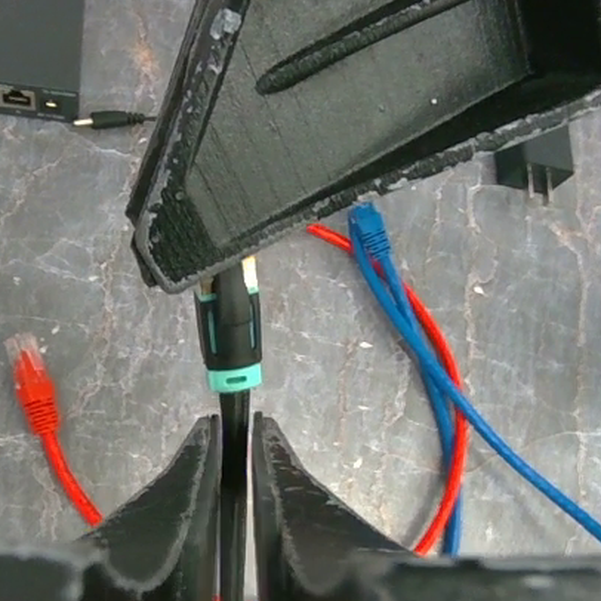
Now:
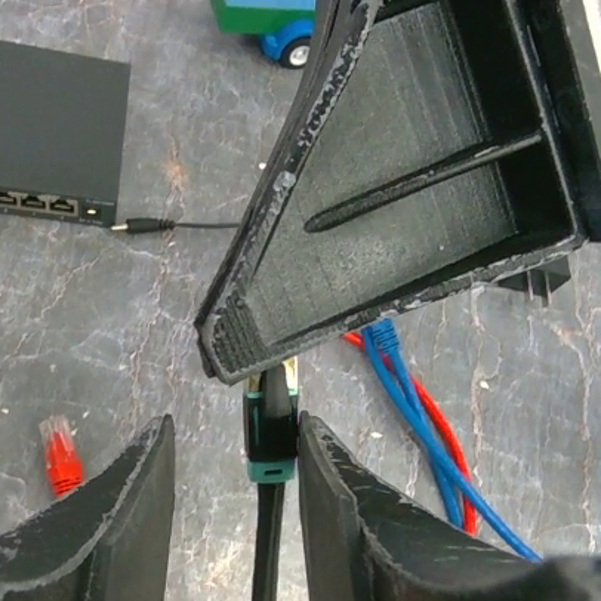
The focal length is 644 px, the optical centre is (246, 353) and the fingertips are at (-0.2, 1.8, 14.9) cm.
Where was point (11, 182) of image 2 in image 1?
out of view
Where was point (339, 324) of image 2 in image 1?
[306, 213]
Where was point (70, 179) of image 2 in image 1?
[23, 66]
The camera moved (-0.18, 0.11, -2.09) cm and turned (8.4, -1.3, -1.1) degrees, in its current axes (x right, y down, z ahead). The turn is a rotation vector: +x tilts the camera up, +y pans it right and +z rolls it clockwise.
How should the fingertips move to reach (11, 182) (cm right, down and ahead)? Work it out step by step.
In image 1: out of view, so can't triangulate
Estimated depth ≈ 32.2 cm
Right of the camera = (x − centre x) × depth ÷ focal length = (11 − 246) × 32.2 ÷ 644 = -11.8 cm
Down from the camera = (y − centre y) × depth ÷ focal length = (182 − 353) × 32.2 ÷ 644 = -8.6 cm
Offset = (right, down, depth) − fingertips = (-11.8, -8.6, 32.2) − (-0.2, 1.8, 14.9) = (-11.6, -10.4, 17.3) cm
Between the fingers? no
